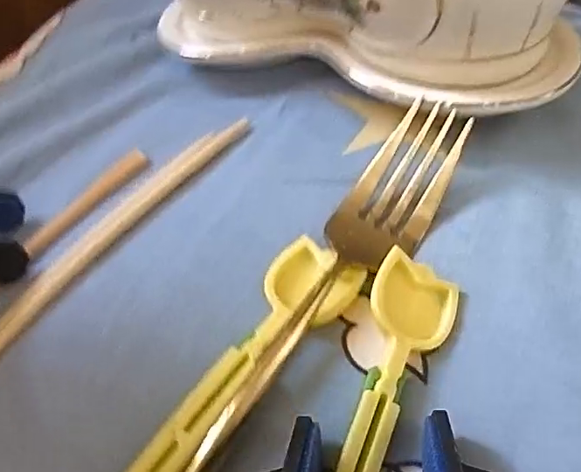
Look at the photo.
Question: How far is the yellow spoon at (364,417) from where the picture was taken?
Answer: about 12.2 cm

Question: Tell me the distance between the camera and point (242,409).
Answer: about 12.9 cm

Question: Camera-to-point (26,122) range?
Answer: about 23.9 cm

Question: Depth estimate for point (479,38), please.
Answer: about 15.3 cm

Question: How far off is point (356,247) from whoever took this picture?
Answer: about 15.6 cm

